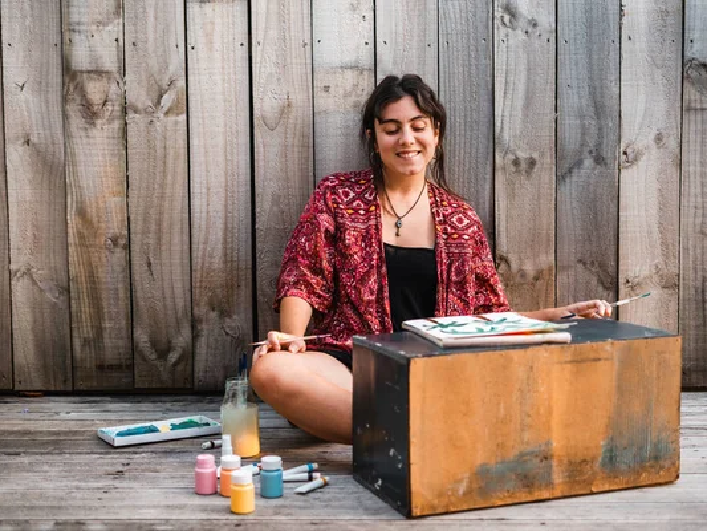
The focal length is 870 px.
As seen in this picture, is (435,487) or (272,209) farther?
(272,209)

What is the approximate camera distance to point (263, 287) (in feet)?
9.82

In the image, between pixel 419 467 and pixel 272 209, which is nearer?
pixel 419 467

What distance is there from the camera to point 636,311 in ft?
9.89

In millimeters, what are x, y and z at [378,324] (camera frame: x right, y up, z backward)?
(76, -178, -2628)

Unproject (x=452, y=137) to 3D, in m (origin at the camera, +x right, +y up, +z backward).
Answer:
(0.34, 0.43, -2.95)

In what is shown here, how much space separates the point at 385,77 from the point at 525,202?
2.08 ft

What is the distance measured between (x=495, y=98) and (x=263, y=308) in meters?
1.06

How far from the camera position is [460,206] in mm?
2797

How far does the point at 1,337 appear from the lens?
3036 mm

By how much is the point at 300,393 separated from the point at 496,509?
63 centimetres

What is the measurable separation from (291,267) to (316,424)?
0.55 metres

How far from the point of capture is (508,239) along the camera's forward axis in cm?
297

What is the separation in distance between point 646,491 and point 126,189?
190 cm

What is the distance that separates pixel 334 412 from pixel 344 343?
373 mm

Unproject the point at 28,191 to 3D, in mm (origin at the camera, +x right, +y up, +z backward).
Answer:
(-1105, 250, -2984)

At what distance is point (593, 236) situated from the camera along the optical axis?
117 inches

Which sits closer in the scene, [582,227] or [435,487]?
[435,487]

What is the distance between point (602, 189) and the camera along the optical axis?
2959 millimetres

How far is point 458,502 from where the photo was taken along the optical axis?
192 centimetres

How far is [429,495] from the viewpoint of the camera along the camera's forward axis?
1891 mm
